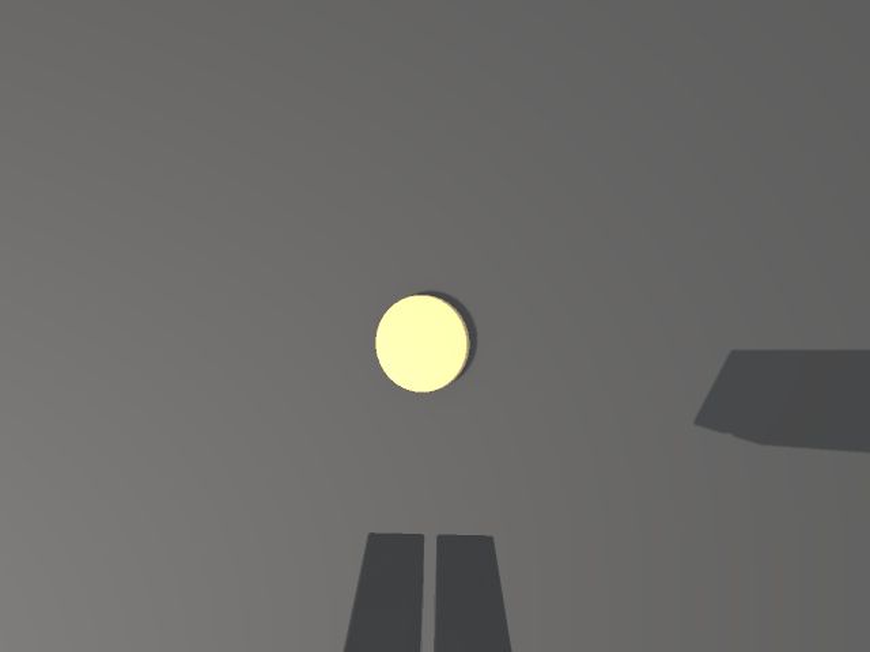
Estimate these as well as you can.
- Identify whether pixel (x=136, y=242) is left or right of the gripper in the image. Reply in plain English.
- Left.
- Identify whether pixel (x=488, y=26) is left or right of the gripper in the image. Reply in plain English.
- Right.
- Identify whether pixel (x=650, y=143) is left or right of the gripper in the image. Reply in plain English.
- Right.
